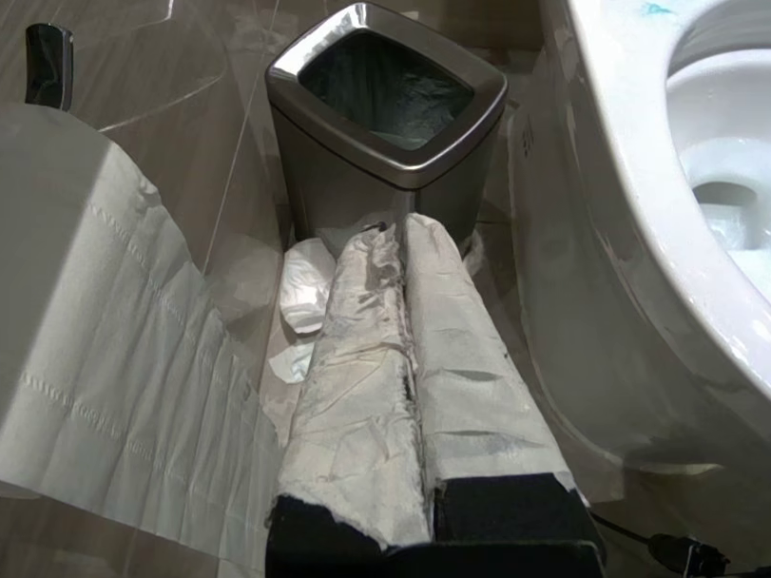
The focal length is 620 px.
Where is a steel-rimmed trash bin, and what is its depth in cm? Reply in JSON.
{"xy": [384, 96], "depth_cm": 73.1}
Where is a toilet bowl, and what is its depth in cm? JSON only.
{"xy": [726, 129], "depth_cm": 59.0}
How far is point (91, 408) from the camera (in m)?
0.188
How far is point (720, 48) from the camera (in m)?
0.537
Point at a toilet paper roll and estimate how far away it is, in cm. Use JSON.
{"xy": [33, 369], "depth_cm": 16.5}
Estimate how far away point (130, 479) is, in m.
0.214
